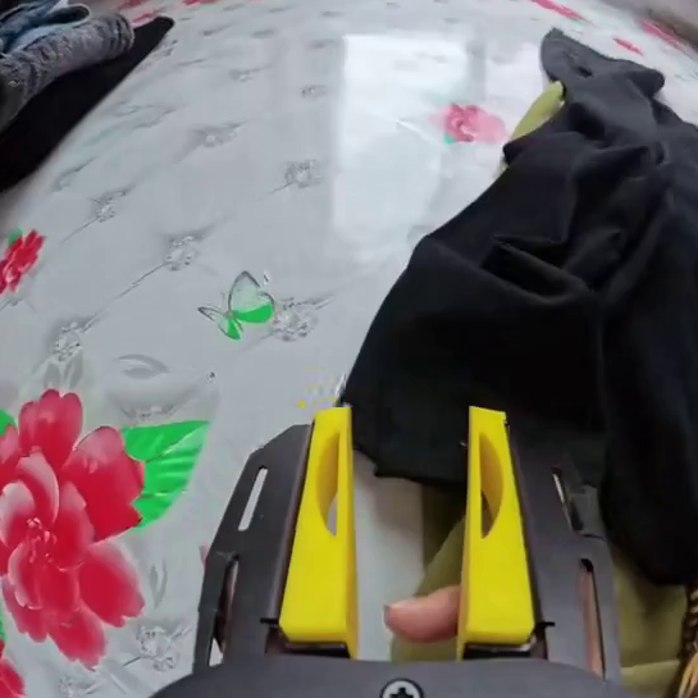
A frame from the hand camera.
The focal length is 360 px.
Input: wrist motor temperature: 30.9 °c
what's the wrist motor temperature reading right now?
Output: 30.9 °c
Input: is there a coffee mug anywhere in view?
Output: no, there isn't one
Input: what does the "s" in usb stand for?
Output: serial
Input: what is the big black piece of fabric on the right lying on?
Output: it's lying on a shiny, pale surface with a flower pattern, with some olive green fabric partly under it.
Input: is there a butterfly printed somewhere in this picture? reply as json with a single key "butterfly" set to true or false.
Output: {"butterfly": true}
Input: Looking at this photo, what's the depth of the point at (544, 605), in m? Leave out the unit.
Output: 0.048
